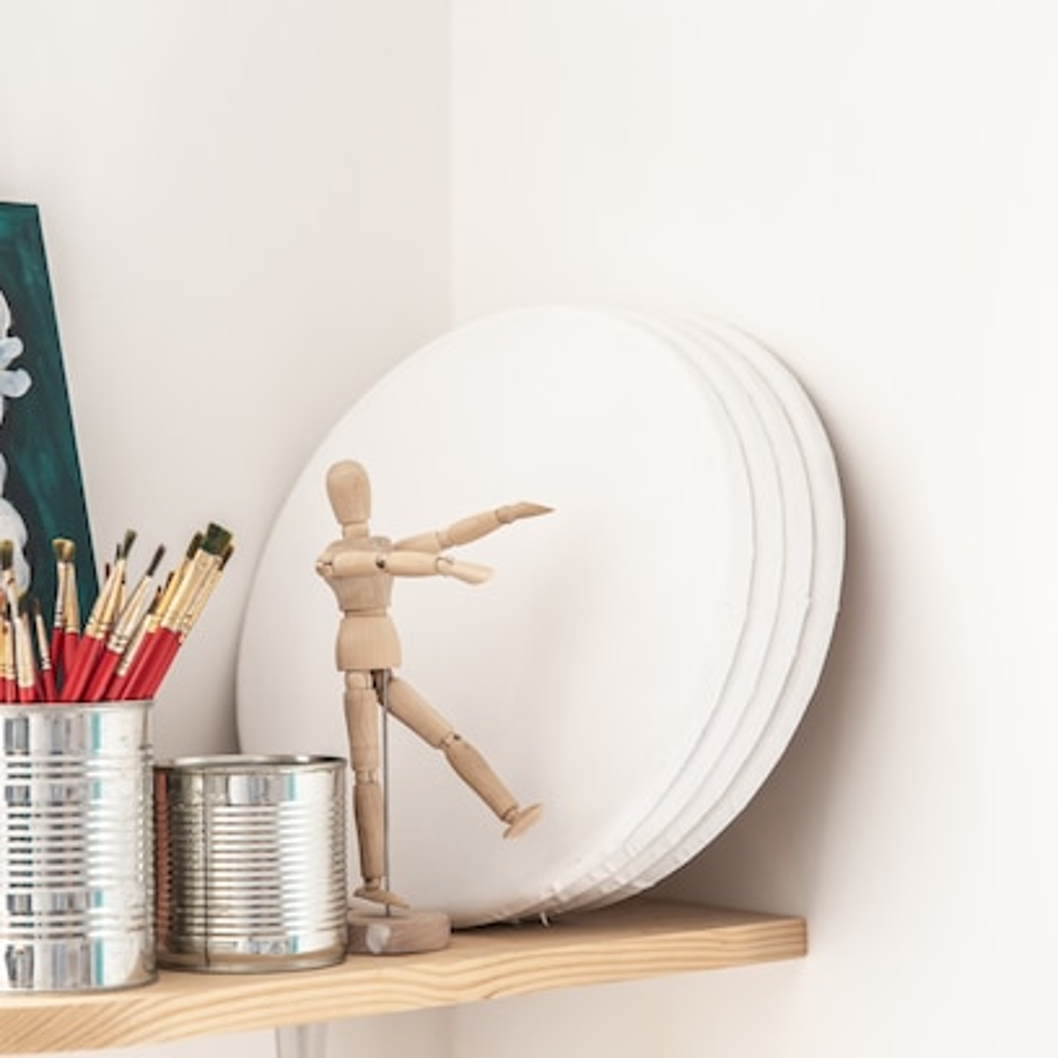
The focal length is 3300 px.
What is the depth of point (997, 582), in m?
1.342
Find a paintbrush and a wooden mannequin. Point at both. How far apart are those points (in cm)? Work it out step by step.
Paintbrush: pixel (180, 610), depth ~ 129.0 cm
Wooden mannequin: pixel (385, 652), depth ~ 136.3 cm
Offset in the image plane ~ 8.5 cm
Depth offset = 136.3 - 129.0 = 7.3 cm
Straight-line distance = sqrt(offset in the image plane**2 + depth offset**2) = sqrt(8.5**2 + 7.3**2) = 11.2 cm
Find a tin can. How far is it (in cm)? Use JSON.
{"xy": [50, 846], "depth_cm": 124.0}
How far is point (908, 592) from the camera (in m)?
1.384
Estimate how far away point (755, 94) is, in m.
1.451
